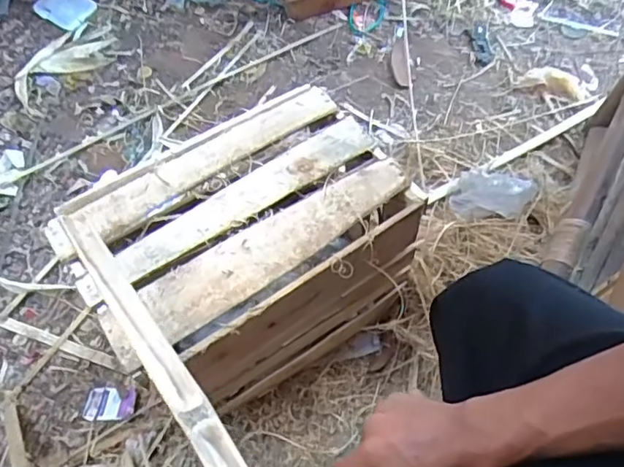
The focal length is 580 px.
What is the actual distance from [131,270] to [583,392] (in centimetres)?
64.9

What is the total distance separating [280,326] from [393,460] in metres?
0.53

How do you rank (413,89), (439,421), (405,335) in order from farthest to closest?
(413,89), (405,335), (439,421)

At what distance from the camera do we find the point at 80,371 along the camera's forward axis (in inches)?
47.98

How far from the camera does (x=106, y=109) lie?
1.58 meters

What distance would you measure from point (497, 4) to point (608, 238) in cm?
102.2

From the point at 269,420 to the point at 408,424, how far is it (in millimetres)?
731

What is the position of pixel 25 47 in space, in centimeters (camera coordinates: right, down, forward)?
(-84.3, -54.7, 170.2)

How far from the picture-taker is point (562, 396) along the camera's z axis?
0.41 m

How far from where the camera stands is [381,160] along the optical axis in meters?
0.97

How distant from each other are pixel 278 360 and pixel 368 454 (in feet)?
2.24

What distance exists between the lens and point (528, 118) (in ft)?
5.19

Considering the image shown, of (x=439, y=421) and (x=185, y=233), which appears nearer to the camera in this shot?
(x=439, y=421)

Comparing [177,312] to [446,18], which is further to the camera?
[446,18]

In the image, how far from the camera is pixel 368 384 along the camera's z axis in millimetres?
1193

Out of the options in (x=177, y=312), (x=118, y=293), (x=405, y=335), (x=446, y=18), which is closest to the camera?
(x=118, y=293)

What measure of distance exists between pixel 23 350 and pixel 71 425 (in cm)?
20.5

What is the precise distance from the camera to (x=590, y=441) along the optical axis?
0.40m

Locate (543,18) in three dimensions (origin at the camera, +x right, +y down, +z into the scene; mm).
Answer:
(712, -663, 1784)

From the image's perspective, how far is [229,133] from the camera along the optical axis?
3.221 ft

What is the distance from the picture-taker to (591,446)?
1.327 ft

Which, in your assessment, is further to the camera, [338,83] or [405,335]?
[338,83]

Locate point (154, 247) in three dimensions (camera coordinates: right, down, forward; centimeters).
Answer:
(-23.9, 2.2, 87.8)
